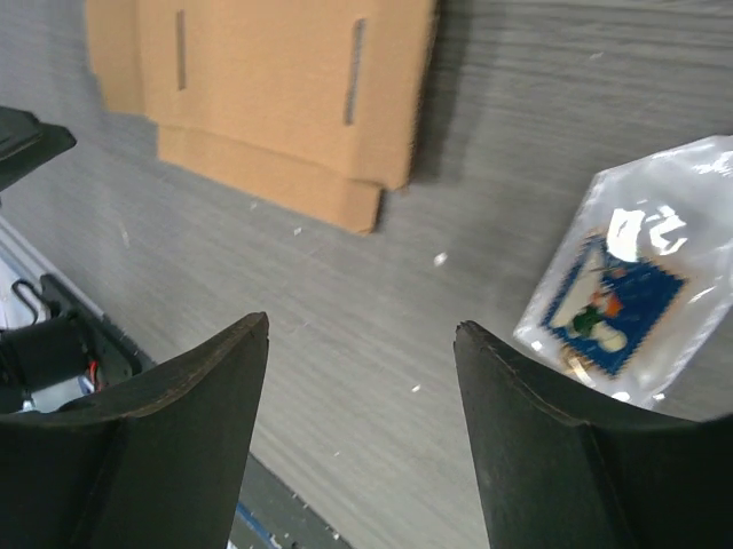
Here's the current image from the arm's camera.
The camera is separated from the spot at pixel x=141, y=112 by 289 millimeters.
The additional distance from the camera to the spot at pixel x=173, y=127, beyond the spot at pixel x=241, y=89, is 45 millimeters.
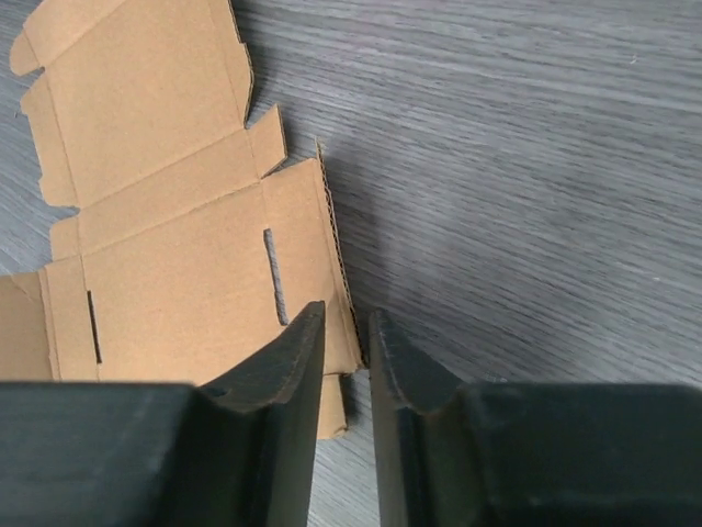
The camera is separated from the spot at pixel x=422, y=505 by 47 millimeters.
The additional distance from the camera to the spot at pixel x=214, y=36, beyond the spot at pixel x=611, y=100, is 64 millimeters.
